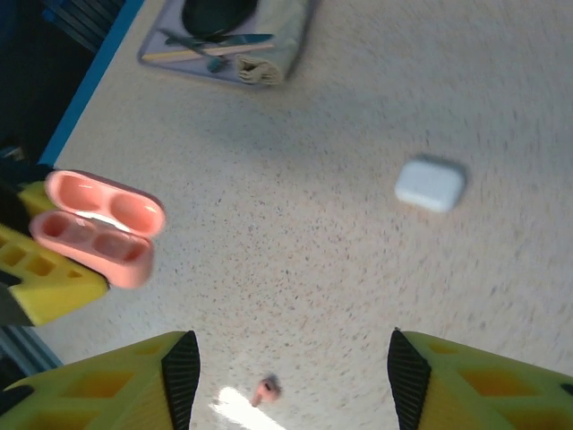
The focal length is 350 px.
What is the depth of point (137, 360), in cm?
7.3
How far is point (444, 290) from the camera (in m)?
0.312
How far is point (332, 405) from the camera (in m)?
0.323
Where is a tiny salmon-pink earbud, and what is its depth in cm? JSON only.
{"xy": [265, 389], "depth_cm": 34.2}
